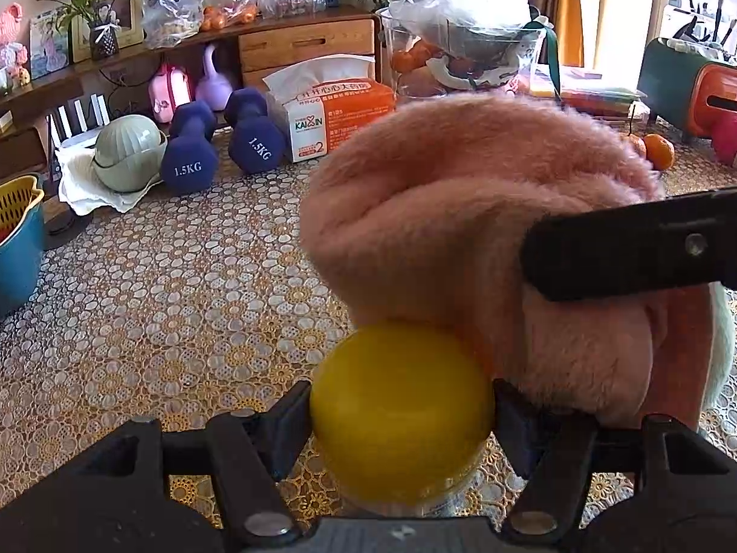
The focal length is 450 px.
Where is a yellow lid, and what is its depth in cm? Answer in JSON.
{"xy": [402, 412], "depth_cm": 11.6}
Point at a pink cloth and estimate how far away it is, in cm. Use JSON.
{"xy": [467, 217], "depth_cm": 11.7}
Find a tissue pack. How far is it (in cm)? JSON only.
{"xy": [340, 114], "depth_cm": 48.4}
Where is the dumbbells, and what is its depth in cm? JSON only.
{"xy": [189, 150], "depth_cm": 42.5}
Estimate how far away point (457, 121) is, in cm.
12.4
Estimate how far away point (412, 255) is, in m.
0.125
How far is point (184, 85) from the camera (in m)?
1.445
